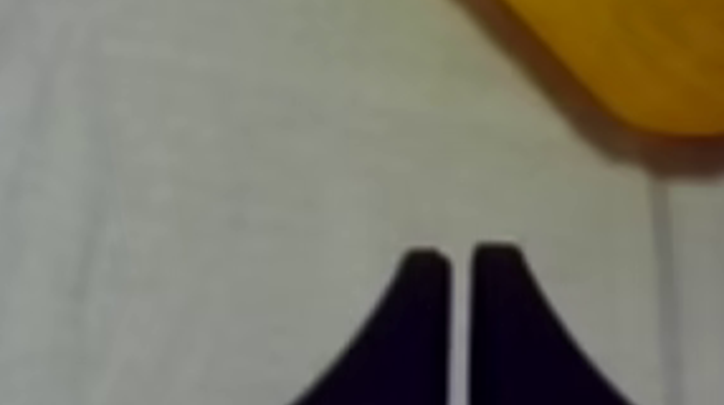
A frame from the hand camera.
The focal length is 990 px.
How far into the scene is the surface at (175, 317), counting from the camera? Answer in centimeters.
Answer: About 28.1 centimeters
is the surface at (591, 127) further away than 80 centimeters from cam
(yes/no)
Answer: No
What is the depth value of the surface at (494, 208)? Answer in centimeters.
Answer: About 31.5 centimeters
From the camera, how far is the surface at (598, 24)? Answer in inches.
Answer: About 12.0 inches
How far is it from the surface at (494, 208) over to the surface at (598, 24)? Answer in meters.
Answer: About 0.068 meters
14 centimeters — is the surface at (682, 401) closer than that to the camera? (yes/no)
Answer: No
